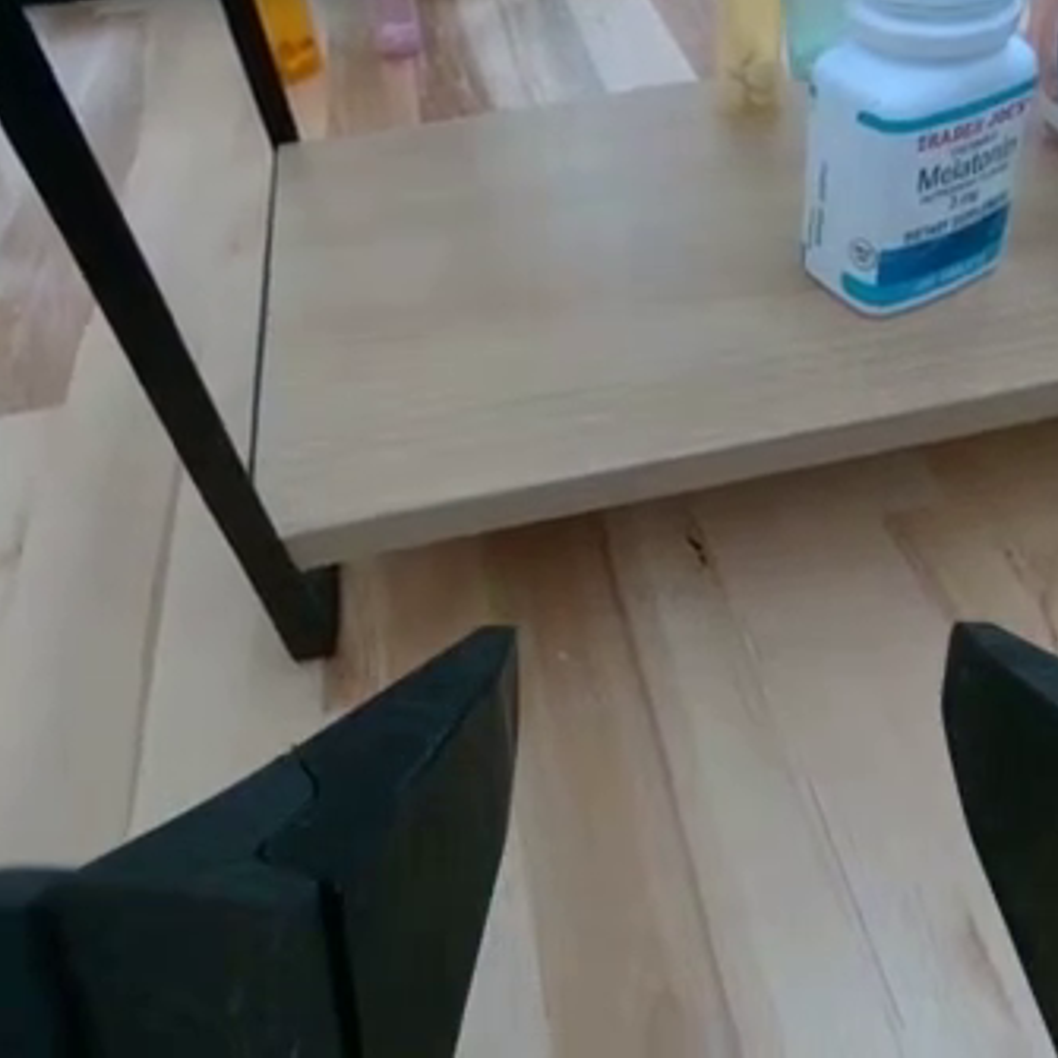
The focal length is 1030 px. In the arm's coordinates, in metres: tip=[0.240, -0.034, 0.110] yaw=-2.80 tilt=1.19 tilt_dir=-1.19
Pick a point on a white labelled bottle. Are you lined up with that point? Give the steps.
White labelled bottle: pixel (920, 115)
Going straight down, the gripper lands: below the picture
Offset right in the picture ≈ 0.049 m
Offset up in the picture ≈ 0.163 m
Picture right, in the arm's axes = (cos(yaw), sin(yaw)) = (cos(-2.80), sin(-2.80)) = (-0.942, -0.335)
Picture up, in the arm's axes = (-sin(yaw), cos(yaw)) = (0.335, -0.942)
Move = offset right × picture right + offset up × picture up = 0.049 × (-0.942, -0.335) + 0.163 × (0.335, -0.942) = (0.008, -0.170) m
Target = tip + move = (0.240, -0.034) + (0.008, -0.170) = (0.248, -0.204) m
Length of the move = √(0.008² + (-0.170)²) = 0.170 m
Lined up (within 0.02 m)? 0.170 ≥ 0.02, so no
